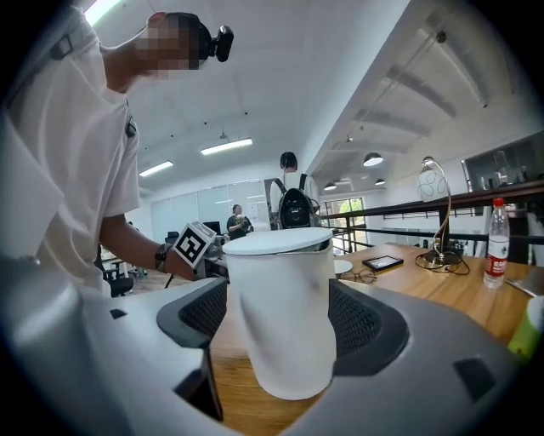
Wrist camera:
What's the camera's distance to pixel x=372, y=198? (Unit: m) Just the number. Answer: 6.66
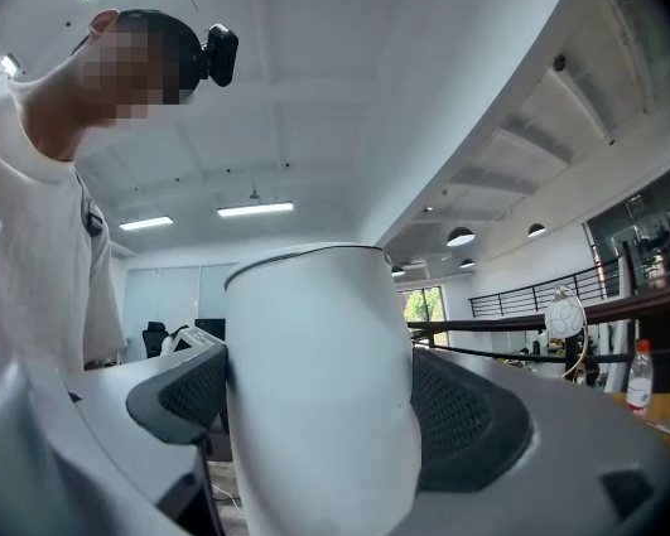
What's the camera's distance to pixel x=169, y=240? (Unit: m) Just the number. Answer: 3.55
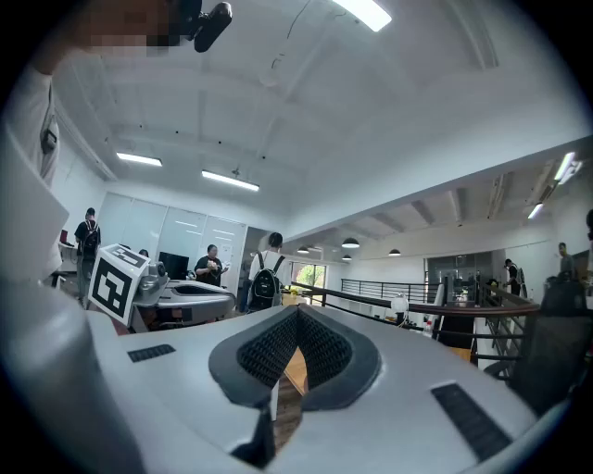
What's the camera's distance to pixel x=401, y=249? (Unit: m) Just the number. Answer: 6.09
